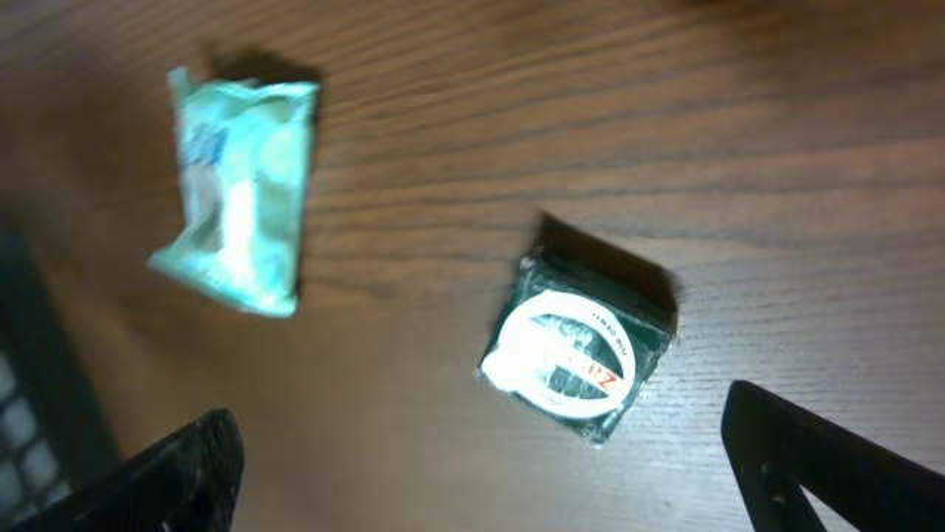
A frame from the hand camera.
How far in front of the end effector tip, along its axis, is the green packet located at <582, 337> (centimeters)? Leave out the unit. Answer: 8.7
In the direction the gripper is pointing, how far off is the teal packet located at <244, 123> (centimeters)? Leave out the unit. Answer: 14.4
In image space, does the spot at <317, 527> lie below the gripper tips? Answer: yes
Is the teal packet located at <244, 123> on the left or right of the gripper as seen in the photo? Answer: left
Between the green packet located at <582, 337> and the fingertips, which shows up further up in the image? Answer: the green packet located at <582, 337>
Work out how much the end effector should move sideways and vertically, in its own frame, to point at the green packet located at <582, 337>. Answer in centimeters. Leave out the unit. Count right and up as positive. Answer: +4.4, -3.3
